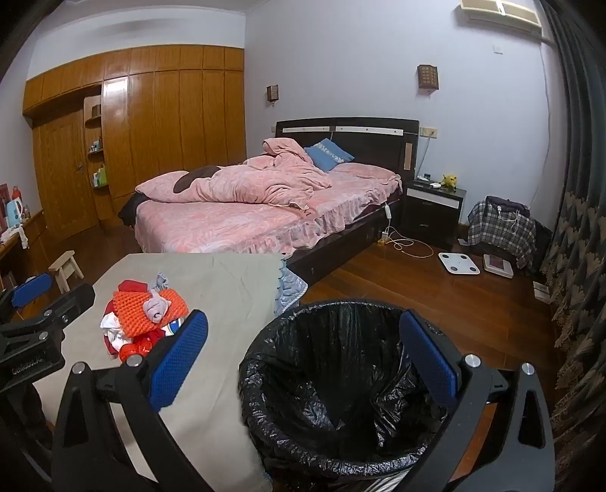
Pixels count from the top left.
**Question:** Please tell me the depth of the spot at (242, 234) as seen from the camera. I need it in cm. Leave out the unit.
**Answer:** 93.9

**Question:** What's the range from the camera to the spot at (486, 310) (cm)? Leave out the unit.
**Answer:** 102.6

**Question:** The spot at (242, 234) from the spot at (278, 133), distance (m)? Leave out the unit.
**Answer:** 2.511

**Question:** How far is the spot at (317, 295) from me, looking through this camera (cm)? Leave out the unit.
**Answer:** 126.6

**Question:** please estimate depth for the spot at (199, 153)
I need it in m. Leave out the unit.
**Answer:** 3.056

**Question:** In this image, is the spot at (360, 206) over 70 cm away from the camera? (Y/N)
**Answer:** Y

